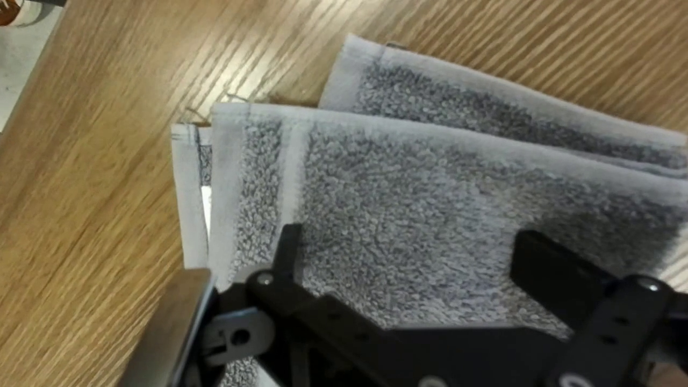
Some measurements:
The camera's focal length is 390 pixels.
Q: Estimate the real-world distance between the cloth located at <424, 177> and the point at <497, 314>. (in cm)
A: 7.1 cm
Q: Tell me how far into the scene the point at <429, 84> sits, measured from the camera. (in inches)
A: 6.1 in
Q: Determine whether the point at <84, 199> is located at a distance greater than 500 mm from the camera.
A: No
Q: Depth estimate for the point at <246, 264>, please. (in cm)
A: 19.2 cm
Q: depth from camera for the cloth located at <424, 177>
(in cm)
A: 16.2 cm
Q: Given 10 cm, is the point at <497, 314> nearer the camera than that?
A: No
